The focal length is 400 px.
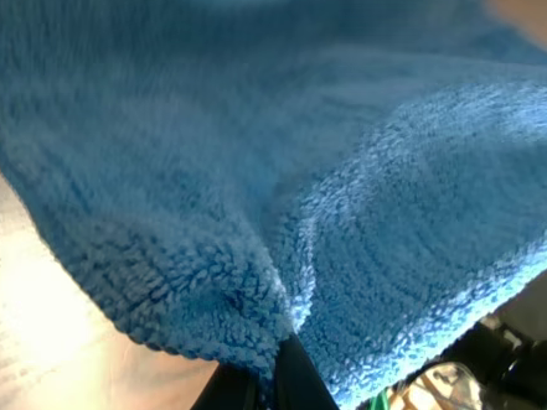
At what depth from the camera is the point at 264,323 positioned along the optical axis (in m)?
0.080

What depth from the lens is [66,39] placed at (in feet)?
0.420

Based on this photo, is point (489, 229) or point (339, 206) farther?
point (489, 229)

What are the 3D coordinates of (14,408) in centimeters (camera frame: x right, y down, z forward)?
(-12.7, 10.0, 19.2)

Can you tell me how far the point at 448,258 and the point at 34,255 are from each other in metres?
0.164

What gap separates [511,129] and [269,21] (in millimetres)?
115

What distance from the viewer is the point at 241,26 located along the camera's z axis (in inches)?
6.50

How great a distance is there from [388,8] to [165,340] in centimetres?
21.6

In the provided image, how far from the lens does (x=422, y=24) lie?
23.6cm

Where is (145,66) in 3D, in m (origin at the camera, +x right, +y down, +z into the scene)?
(-0.046, -0.050, 0.144)

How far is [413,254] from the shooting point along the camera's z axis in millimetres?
139

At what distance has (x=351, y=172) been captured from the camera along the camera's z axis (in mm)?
138

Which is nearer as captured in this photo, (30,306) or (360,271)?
(360,271)

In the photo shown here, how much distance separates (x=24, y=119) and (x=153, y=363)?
170mm

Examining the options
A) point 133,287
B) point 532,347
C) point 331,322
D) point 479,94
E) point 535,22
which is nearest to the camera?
point 133,287

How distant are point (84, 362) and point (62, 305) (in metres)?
0.041

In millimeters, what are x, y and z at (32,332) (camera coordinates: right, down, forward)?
(-111, 59, 181)

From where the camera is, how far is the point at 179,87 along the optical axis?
14.6cm

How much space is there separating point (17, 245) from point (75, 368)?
3.19 inches

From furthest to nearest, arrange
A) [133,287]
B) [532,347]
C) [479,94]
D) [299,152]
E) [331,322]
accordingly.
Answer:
[532,347]
[479,94]
[299,152]
[331,322]
[133,287]

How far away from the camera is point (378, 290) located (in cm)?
12.7

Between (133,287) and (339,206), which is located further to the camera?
(339,206)

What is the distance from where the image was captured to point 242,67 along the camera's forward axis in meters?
0.164
